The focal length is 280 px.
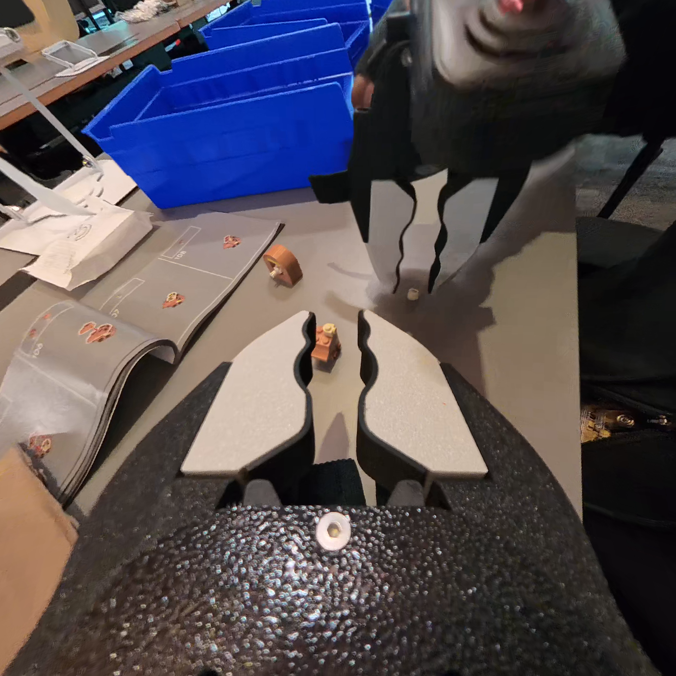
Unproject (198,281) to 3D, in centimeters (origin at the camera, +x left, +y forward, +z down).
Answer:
(14.7, 29.8, -6.0)

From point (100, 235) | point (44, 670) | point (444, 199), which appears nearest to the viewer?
point (44, 670)

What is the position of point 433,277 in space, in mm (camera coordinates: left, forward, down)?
(-72, 212, -45)

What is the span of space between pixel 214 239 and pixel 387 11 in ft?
0.902

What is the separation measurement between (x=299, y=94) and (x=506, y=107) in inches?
11.34

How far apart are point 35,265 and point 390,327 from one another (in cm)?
45.8

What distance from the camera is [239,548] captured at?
0.154 ft

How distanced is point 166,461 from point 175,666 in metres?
0.036

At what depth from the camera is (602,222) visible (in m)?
0.392

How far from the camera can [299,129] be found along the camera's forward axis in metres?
0.302

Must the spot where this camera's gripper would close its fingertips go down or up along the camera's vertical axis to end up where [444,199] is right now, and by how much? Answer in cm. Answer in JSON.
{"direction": "up", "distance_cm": 7.0}

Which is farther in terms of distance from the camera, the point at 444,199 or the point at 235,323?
the point at 235,323

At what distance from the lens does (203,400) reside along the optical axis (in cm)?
7.9

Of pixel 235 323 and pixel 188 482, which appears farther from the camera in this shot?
pixel 235 323

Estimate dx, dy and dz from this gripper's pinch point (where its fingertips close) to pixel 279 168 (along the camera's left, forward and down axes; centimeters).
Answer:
(7.0, 20.0, -19.4)

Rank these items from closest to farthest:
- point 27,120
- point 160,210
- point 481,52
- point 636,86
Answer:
point 481,52 → point 636,86 → point 160,210 → point 27,120

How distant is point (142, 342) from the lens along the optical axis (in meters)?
0.223

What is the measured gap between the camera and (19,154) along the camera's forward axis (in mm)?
1505

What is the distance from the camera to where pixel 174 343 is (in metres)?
0.241

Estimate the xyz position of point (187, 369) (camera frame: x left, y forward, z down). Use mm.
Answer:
(130, 245, 28)

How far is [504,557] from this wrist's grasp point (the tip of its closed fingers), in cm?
11.1

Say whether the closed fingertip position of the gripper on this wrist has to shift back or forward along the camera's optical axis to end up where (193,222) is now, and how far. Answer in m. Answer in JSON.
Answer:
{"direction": "forward", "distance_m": 0.219}

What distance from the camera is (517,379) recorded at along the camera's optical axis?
0.199m

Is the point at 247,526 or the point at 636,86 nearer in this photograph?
the point at 247,526

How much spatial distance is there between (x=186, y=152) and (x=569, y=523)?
0.425 m

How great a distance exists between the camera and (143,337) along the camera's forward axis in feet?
0.752

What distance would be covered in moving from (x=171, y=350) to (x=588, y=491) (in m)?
0.324
